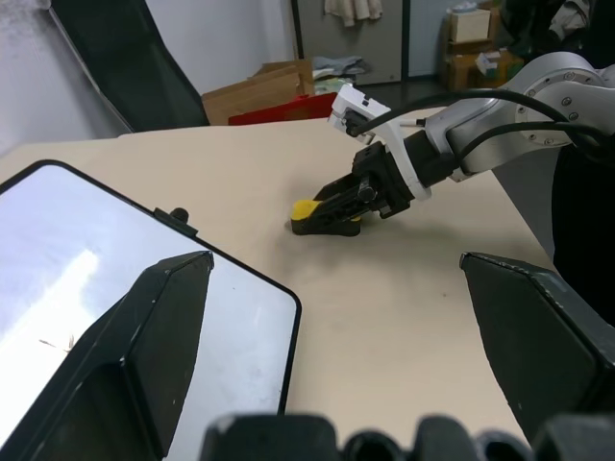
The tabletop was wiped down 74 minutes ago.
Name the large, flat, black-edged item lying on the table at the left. a whiteboard
Calculate the distance from the eraser seen at (306, 207) to point (90, 62). around 84.2 cm
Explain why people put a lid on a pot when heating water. A lid traps heat and steam, so the water boils faster and uses less energy.
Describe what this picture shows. A robot arm reaches across a pale tabletop to a small yellow and black object, with a black-framed whiteboard on the left and cardboard boxes in the background.
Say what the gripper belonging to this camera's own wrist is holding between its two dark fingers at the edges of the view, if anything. nothing
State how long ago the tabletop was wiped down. The tabletop was wiped down 74 minutes ago.
